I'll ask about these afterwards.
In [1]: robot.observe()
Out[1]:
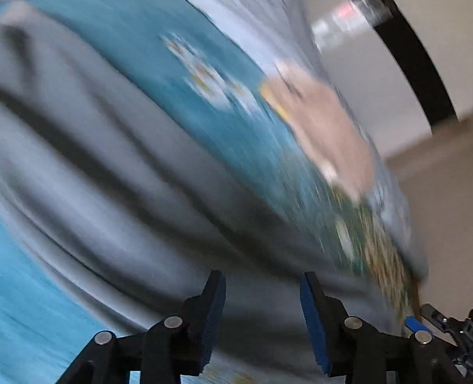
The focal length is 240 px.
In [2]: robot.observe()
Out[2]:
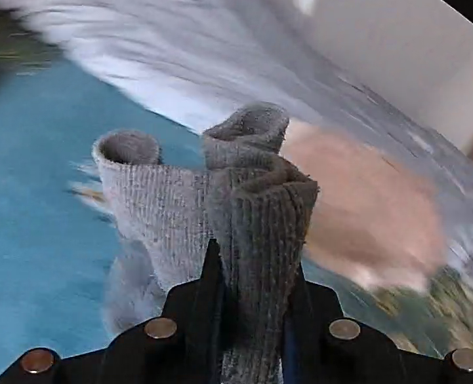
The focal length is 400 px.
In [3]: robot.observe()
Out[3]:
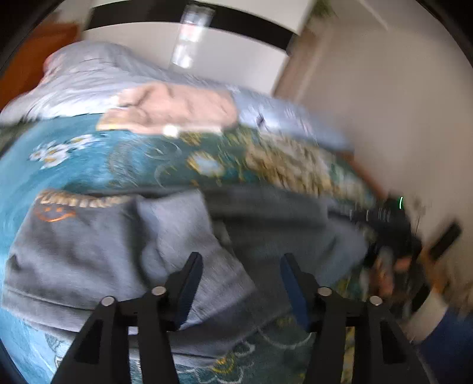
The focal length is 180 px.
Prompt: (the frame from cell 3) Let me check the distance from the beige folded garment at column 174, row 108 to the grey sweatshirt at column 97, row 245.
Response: 476 mm

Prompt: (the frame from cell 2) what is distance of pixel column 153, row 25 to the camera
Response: 736 mm

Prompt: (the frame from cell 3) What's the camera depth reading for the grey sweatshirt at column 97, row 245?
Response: 141 mm

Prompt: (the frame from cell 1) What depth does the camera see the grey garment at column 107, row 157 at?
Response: 146 mm

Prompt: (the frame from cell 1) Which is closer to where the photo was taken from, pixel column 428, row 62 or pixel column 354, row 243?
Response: pixel column 354, row 243

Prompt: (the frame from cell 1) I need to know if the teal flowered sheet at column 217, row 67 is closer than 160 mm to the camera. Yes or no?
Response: no

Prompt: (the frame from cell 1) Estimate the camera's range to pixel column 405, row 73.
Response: 1301 mm

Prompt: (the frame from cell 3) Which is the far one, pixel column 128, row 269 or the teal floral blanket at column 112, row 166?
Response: the teal floral blanket at column 112, row 166

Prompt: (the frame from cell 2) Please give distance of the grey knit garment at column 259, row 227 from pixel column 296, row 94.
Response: 839 mm

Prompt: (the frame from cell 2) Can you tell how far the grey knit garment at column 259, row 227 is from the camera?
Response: 97 mm

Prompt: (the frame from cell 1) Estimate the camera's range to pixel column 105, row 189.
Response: 133 mm

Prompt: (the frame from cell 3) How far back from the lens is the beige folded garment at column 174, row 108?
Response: 470 mm

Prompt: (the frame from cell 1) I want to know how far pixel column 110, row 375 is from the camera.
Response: 48 mm

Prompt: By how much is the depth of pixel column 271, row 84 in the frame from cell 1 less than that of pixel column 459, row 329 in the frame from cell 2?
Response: 95 mm

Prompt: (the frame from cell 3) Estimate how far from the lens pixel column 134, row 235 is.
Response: 164 mm

